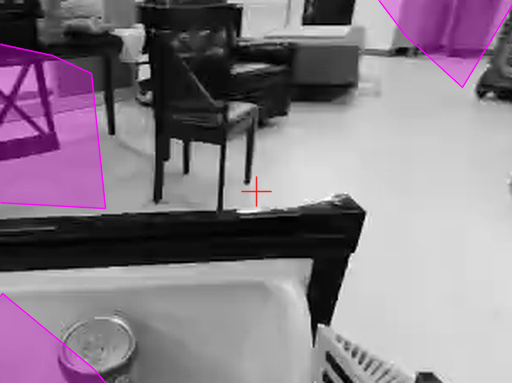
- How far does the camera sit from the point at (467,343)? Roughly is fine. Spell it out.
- One hundred thirty-nine centimetres
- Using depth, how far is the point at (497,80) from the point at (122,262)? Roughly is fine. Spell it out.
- Four hundred eighty-eight centimetres
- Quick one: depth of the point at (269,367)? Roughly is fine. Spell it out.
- Thirty-one centimetres
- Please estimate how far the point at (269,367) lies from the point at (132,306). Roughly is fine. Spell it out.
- Twelve centimetres
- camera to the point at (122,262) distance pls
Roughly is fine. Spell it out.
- Twenty-seven centimetres
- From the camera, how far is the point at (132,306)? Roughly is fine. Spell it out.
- Twenty-eight centimetres
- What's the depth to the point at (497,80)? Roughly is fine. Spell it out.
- Four hundred forty-seven centimetres
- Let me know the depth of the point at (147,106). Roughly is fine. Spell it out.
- Three hundred eighty-two centimetres
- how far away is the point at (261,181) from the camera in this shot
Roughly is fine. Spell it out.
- Two hundred forty-two centimetres
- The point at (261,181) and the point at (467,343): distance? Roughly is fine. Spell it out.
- One hundred thirty-two centimetres
